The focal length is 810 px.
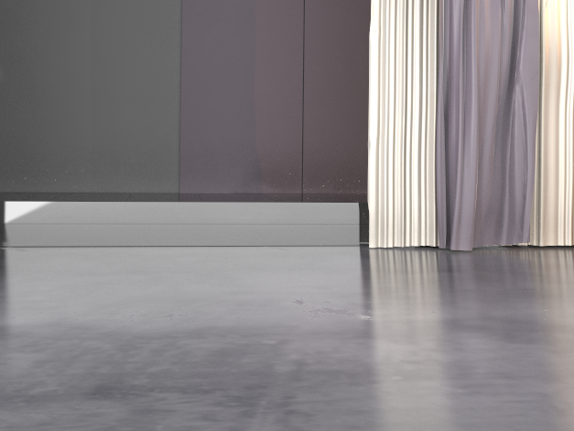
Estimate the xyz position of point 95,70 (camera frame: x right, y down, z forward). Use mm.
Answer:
(-1524, -1151, 6344)

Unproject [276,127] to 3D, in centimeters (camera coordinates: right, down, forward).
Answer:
(-8, -71, 657)

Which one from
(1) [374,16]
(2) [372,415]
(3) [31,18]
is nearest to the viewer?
(2) [372,415]

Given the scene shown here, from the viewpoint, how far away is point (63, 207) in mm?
5400

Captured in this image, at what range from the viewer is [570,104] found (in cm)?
568

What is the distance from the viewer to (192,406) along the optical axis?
217 cm

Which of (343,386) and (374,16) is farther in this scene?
(374,16)

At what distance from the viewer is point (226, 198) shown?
5920 mm

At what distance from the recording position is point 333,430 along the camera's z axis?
2.02m

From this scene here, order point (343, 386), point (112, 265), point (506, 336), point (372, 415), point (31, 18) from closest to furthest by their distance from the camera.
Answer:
point (372, 415)
point (343, 386)
point (506, 336)
point (112, 265)
point (31, 18)

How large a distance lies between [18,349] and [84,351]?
8.7 inches

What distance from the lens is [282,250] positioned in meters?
5.37

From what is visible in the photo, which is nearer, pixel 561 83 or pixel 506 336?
pixel 506 336

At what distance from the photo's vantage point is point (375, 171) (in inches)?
218

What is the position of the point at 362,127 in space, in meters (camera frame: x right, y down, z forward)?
(0.63, -0.72, 6.67)

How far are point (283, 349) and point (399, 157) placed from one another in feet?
9.83

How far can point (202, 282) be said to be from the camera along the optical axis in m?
4.08

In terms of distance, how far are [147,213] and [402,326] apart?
2.72m

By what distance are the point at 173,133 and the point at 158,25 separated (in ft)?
2.88

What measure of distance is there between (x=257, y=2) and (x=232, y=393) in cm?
472

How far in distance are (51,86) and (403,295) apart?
12.2ft

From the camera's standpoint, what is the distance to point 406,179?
557 centimetres

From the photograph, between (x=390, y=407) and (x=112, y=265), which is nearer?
(x=390, y=407)
